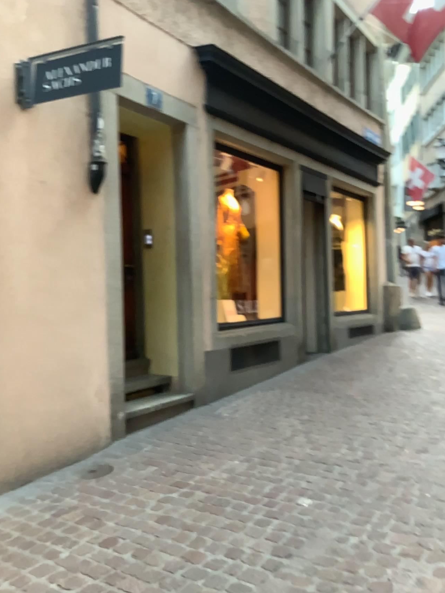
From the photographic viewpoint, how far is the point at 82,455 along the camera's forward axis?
4.05 metres

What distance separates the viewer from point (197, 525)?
115 inches

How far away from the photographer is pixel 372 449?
3972 millimetres

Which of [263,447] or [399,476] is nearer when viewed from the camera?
[399,476]

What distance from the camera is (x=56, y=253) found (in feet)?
12.9

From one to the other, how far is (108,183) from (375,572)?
3.13 m

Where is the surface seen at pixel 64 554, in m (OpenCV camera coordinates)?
(-0.76, 1.23, 2.68)

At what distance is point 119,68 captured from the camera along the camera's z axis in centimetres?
370

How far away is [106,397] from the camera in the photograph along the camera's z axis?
430 cm

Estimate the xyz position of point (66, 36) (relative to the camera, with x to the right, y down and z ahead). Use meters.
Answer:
(-1.12, -1.88, 4.05)

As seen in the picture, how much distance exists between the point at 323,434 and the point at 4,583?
2.59m

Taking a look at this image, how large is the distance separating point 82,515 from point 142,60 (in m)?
3.32

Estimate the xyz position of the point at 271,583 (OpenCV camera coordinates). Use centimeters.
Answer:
(20, 121, 237)

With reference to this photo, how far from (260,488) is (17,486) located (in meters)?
1.54

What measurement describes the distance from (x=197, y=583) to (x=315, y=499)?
3.36 feet

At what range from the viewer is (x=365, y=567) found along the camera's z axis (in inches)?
96.2

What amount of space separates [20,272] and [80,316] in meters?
0.59

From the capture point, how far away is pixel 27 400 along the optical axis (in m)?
3.68

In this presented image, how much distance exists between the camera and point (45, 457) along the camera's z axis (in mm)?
3772
